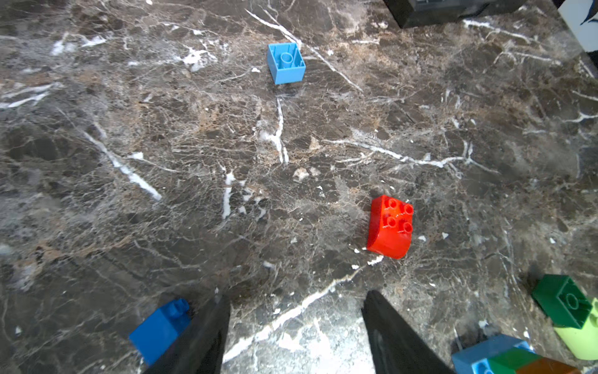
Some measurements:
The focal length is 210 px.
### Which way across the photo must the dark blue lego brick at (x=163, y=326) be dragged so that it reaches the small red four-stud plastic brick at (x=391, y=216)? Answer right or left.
Right

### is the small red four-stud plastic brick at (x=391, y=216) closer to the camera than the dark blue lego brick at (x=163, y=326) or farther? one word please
Farther

